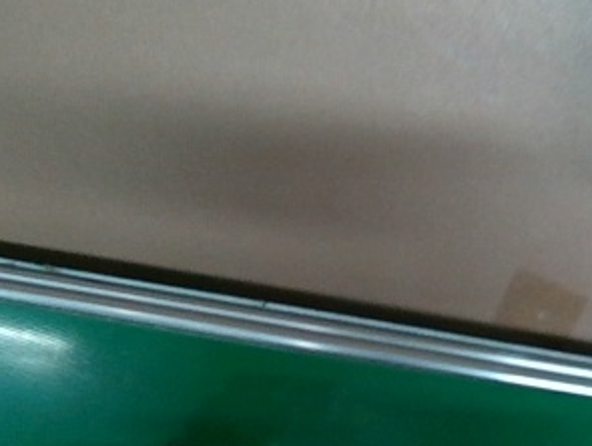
Query: Is pixel <93, 169> less than 200 millimetres out from the lens? Reply YES or NO.
Result: NO.
Query: Is pixel <494, 406> less than 410 millimetres out from the lens? Reply YES or NO.
Result: YES.
Query: Is pixel <486, 356> less than 100 millimetres out from the lens? Reply YES or NO.
Result: NO.
Query: Is pixel <474, 352> less than 400 millimetres out from the lens? Reply YES or NO.
Result: YES.
Query: Is pixel <498, 384> less than 300 millimetres out from the lens? Reply YES or NO.
Result: YES.
Query: Is pixel <516, 270> less than 200 millimetres out from the lens? Reply YES or NO.
Result: NO.
